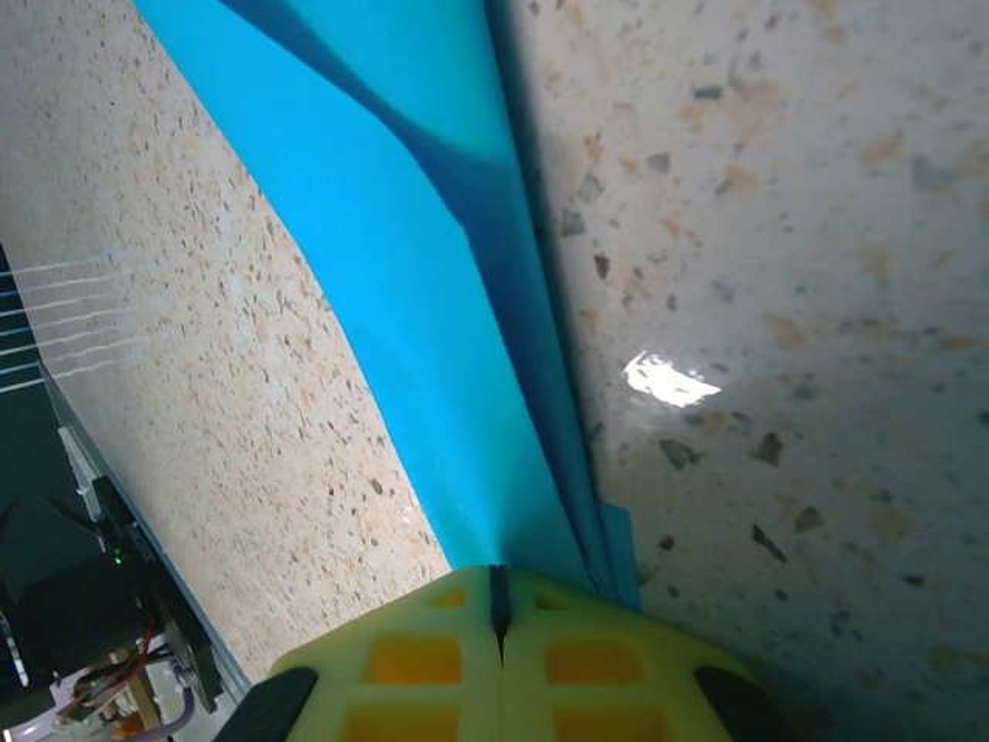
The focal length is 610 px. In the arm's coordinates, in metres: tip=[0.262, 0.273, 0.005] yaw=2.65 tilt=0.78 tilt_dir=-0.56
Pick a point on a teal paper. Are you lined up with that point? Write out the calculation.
Teal paper: at (362, 108)
Spot straight below the gripper: (516, 594)
Gap right in the image ≈ -0.021 m
Gap up in the image ≈ 0.069 m
Image right, in the arm's axes = (cos(yaw), sin(yaw)) = (cos(2.65), sin(2.65)) = (-0.882, 0.472)
Image up, in the arm's axes = (-sin(yaw), cos(yaw)) = (-0.472, -0.882)
Move = gap right · image right + gap up · image up = -0.021 · (-0.882, 0.472) + 0.069 · (-0.472, -0.882) = (-0.014, -0.071) m
Target = tip + move = (0.262, 0.273) + (-0.014, -0.071) = (0.248, 0.202) m
Distance to move = √((-0.014)² + (-0.071)²) = 0.072 m
Lined up (within 0.02 m)? 0.072 ≥ 0.02, so no
